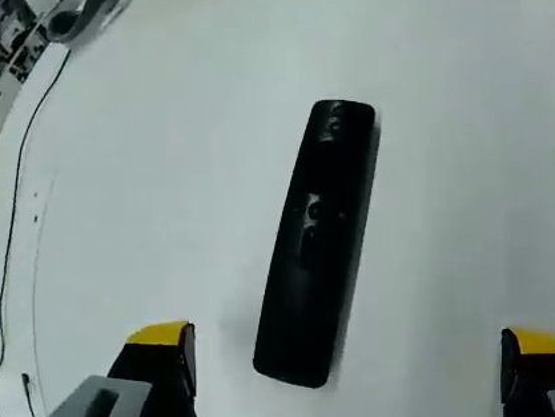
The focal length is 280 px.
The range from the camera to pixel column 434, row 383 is 4 inches.
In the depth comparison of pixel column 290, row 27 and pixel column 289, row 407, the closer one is pixel column 289, row 407.
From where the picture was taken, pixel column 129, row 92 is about 9 inches away.
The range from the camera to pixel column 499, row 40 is 6 inches.
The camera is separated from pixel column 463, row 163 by 5 inches.
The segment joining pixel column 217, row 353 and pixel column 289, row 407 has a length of 2 inches.
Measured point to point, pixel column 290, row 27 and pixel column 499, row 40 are 7 inches apart.
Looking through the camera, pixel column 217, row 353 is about 6 inches away.
